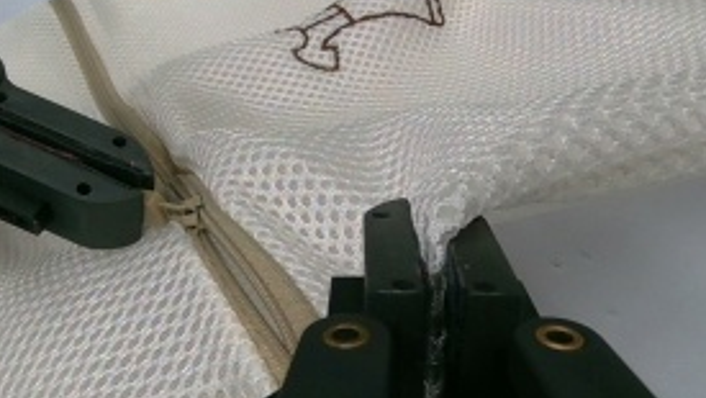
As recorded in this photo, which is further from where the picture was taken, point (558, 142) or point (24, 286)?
point (24, 286)

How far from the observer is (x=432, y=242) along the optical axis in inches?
3.92

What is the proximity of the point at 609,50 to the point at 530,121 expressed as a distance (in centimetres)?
11.0

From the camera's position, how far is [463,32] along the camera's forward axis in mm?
246

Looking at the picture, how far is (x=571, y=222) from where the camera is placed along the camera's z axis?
0.622 ft

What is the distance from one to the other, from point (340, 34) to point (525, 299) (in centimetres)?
19.2

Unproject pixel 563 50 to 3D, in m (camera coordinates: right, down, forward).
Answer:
(0.083, -0.058, 0.219)

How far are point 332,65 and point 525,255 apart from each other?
11.4 cm

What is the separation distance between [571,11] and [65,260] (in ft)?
0.68

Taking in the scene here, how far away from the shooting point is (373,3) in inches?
9.96

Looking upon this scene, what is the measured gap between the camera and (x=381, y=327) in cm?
7.3

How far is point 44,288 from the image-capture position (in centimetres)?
15.9

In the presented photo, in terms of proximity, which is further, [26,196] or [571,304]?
[571,304]

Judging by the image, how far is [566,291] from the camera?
0.572 ft

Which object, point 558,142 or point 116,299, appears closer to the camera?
point 558,142

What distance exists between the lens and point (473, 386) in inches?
3.13

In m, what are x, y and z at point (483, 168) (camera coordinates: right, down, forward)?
(0.026, -0.006, 0.111)

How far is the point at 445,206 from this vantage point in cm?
10.5

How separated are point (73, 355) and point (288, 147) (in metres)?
0.07

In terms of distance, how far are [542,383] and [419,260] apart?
3.1 centimetres

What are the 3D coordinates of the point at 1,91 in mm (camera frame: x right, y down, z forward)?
(-82, -25, 133)
